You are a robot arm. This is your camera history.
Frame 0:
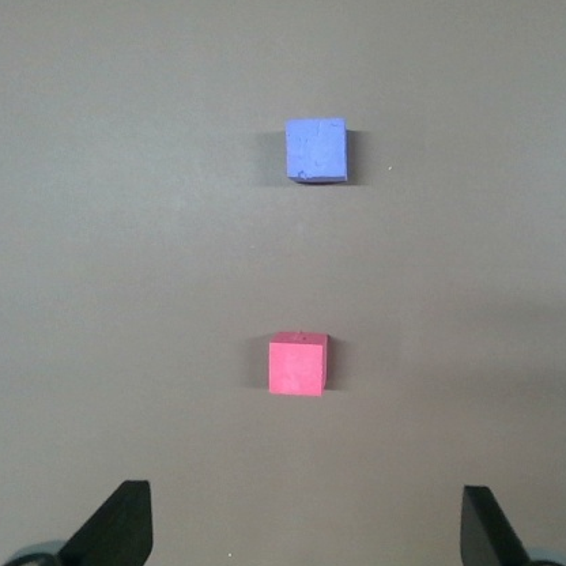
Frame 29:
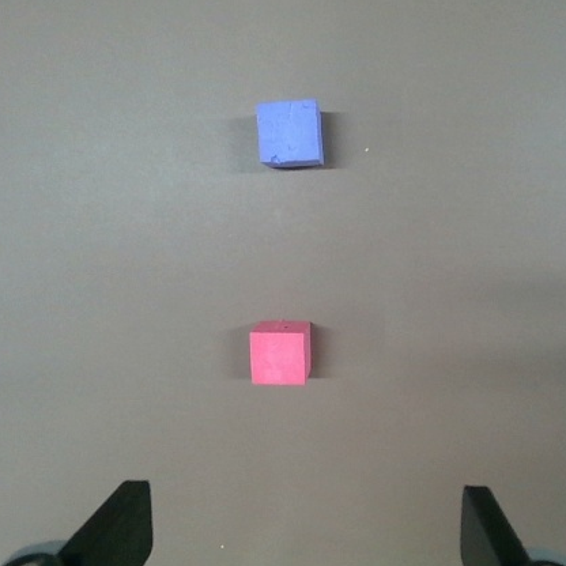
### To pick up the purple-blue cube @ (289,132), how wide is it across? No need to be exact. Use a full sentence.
A grasp on the purple-blue cube @ (289,132) requires a jaw opening of about 7 cm.

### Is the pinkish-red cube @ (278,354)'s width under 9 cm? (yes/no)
yes

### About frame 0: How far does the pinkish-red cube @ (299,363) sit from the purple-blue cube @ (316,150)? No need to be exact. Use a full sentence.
Going straight from the purple-blue cube @ (316,150) to the pinkish-red cube @ (299,363) covers 23 cm.

